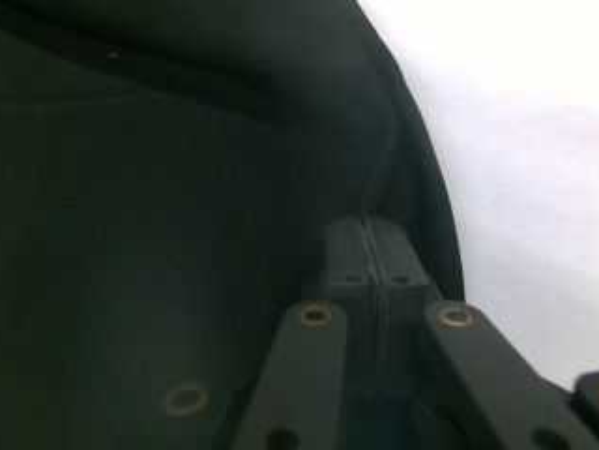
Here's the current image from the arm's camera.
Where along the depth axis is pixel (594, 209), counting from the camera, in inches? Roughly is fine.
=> about 5 inches
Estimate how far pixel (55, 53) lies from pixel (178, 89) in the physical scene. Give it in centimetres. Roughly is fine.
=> about 6 centimetres
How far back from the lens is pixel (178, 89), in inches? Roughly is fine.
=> about 6 inches
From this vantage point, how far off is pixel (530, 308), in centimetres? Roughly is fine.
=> about 11 centimetres
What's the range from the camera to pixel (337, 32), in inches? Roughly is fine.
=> about 6 inches
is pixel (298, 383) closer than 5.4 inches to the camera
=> yes
